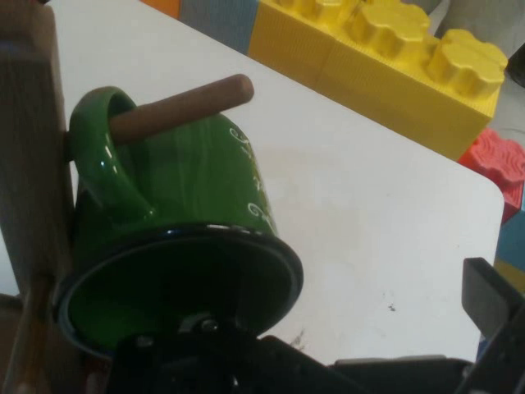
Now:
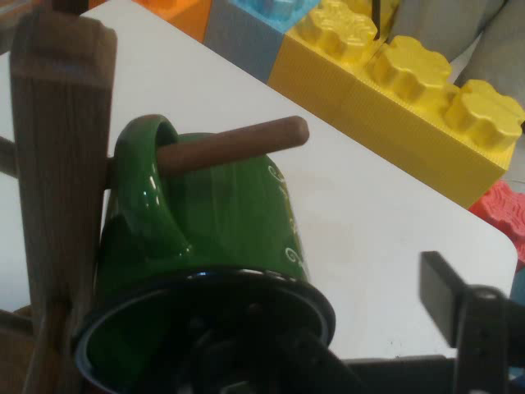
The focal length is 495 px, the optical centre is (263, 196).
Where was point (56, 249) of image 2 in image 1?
[29, 225]
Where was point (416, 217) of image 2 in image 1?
[401, 172]
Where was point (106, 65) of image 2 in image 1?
[42, 39]
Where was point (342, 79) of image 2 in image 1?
[321, 41]
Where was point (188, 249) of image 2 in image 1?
[151, 212]
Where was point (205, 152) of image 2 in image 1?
[155, 117]
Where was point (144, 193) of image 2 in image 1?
[102, 162]
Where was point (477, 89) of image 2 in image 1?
[456, 38]
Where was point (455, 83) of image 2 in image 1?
[435, 34]
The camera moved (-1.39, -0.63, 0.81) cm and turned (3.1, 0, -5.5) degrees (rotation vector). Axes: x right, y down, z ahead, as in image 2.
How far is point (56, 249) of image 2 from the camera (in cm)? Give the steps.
Same point in image 1: (29, 225)
Lens distortion: small
With the camera's turn undone = (29, 225) rotated by (-3.1, 0, 5.5) degrees = (25, 229)
Shift in x = 25 - 56 = -31 px
Pixels from centre = 25 - 263 = -238 px
Depth = (focal length * move right - pixels from centre * move ahead) / shift = (495 * (-1.39) - (-238) * 0.81) / (-31) = (-688.05 - (-192.78)) / (-31) = -495.27 / (-31) = 16.0 cm
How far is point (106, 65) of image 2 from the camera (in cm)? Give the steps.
Same point in image 1: (42, 39)
Lens distortion: small
With the camera's turn undone = (42, 39) rotated by (-3.1, 0, 5.5) degrees = (60, 48)
Shift in x = 60 - 106 = -46 px
Pixels from centre = 60 - 263 = -203 px
Depth = (focal length * move right - pixels from centre * move ahead) / shift = (495 * (-1.39) - (-203) * 0.81) / (-46) = (-688.05 - (-164.43)) / (-46) = -523.62 / (-46) = 11.4 cm
